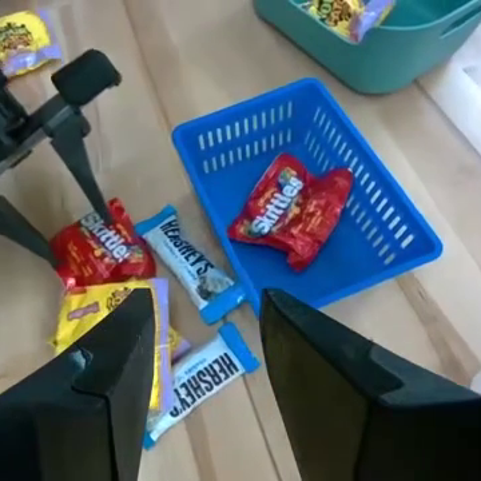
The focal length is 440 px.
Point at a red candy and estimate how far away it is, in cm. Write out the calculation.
Pixel: (287, 221)
Opposite edges: (256, 187), (334, 226)
Size in pixels = sqrt((334 - 256)^2 + (226 - 187)^2) = 87 px
Real size: about 6.4 cm
Distance = focal length * real size / size in pixels = 440 * 6.4 / 87 = 32.4 cm
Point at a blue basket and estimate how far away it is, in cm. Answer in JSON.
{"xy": [293, 120], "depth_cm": 32.8}
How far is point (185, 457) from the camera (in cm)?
26.3
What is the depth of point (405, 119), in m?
0.352
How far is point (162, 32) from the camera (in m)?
0.433
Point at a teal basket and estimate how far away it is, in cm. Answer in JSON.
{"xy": [426, 27], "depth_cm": 28.8}
